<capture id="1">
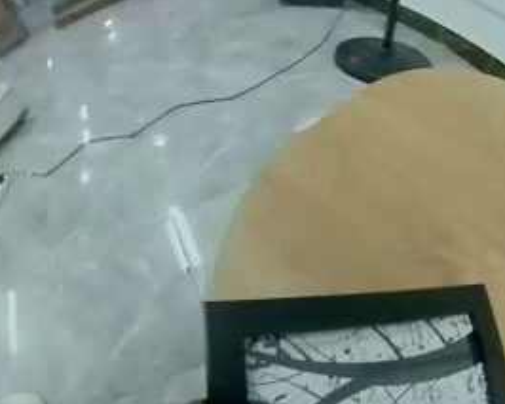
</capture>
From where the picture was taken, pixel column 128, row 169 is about 35.5 in away.
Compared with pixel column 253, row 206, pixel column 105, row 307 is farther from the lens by 16.5 in.
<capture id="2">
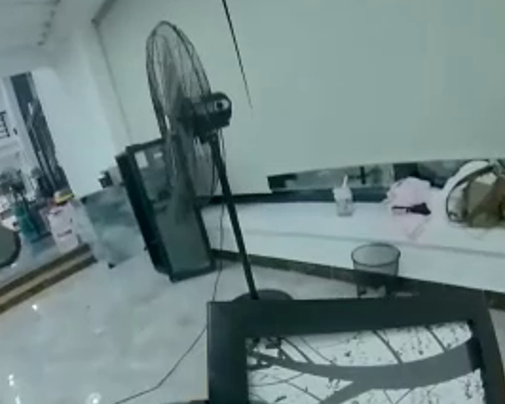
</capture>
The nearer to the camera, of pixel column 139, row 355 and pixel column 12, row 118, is pixel column 139, row 355.
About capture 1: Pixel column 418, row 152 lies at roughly 8.5 in from the camera.
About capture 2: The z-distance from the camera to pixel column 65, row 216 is 126.2 in.
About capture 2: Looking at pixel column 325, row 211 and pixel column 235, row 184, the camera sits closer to pixel column 325, row 211.
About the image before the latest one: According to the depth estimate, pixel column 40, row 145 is 43.0 in from the camera.
